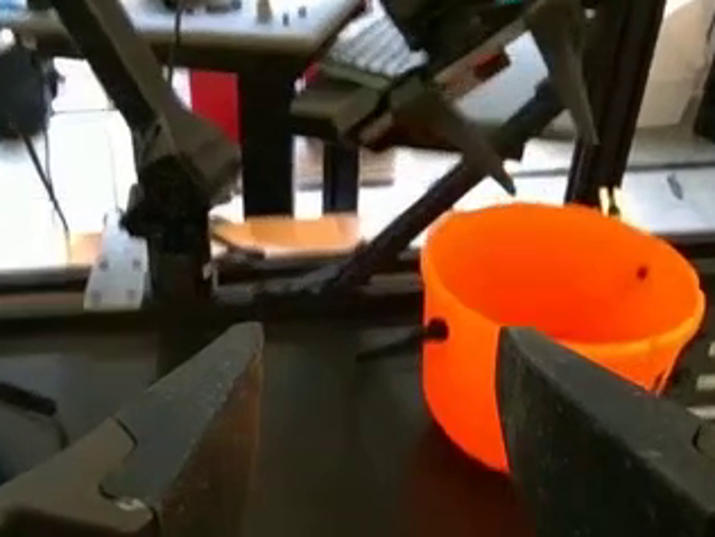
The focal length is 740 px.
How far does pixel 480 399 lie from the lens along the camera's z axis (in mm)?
459

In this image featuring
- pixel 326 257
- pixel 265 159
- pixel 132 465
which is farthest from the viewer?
pixel 265 159

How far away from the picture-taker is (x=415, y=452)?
0.520 m

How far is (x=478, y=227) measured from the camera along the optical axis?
531 millimetres

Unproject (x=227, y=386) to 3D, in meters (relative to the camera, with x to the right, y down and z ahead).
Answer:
(-0.015, 0.013, 0.081)

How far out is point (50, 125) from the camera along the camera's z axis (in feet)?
9.688

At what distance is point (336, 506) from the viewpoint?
476 mm

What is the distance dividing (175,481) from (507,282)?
514 mm

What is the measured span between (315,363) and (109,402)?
16.2 cm

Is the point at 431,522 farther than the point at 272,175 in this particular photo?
No

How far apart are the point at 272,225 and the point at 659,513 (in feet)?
2.343

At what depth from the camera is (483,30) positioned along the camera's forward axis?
1.350 feet

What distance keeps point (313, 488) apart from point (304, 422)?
60mm

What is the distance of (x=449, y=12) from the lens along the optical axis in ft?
1.343

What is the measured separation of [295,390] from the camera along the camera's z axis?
563 mm

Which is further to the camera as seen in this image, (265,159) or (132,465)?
(265,159)

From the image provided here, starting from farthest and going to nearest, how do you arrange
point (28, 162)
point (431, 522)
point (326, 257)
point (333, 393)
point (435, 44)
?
point (28, 162), point (326, 257), point (333, 393), point (431, 522), point (435, 44)

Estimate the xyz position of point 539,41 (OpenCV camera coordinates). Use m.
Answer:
(0.098, -0.123, 0.403)

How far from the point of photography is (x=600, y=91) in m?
0.591

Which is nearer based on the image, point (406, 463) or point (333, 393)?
point (406, 463)

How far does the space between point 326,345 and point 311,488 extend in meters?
0.147

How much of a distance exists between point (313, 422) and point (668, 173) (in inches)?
101.60

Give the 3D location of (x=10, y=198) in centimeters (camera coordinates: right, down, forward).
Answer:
(-122.2, -24.5, 246.3)
